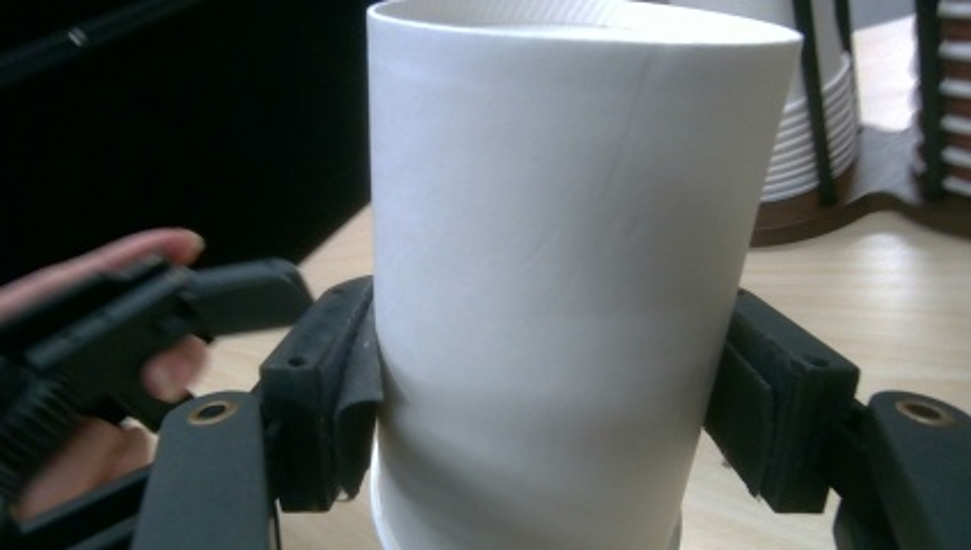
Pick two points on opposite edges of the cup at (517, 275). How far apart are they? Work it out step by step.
Physical span ≈ 4.9 cm
Opposite edges: (376, 275), (740, 275)
Apparent span = 740 - 376 = 364 px
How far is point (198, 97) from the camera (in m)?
1.170
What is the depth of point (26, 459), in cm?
13.2
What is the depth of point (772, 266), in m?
0.233
